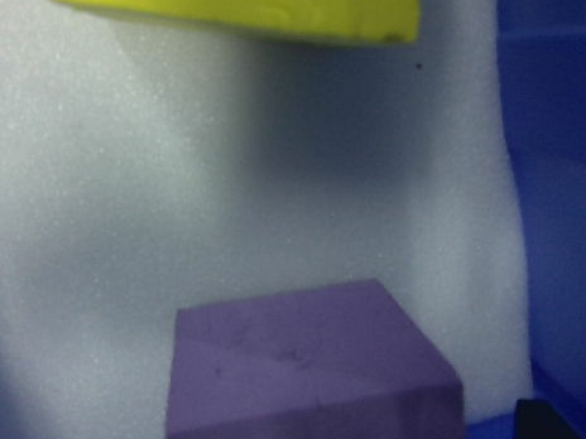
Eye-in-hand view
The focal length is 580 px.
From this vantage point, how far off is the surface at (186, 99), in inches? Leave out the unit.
6.2
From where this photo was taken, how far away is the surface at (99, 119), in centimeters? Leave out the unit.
15.6
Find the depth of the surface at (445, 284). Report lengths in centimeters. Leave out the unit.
18.4
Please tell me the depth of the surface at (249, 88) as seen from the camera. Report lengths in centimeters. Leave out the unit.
16.0
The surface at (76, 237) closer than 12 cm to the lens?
No
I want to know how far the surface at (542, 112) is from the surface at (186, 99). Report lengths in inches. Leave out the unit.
3.7
